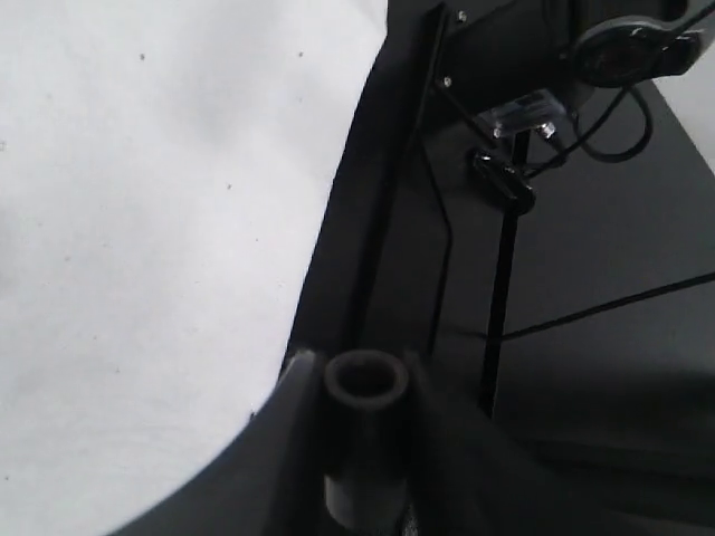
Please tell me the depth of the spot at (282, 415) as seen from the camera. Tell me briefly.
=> About 0.089 m from the camera.
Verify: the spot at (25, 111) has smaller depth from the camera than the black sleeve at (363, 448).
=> nope
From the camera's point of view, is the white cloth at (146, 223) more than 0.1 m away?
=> yep
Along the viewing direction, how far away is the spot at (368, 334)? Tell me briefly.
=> Its depth is about 0.342 m.
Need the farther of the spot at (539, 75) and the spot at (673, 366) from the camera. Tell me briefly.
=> That's the spot at (673, 366).
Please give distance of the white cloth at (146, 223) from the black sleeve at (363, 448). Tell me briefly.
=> ~0.202 m
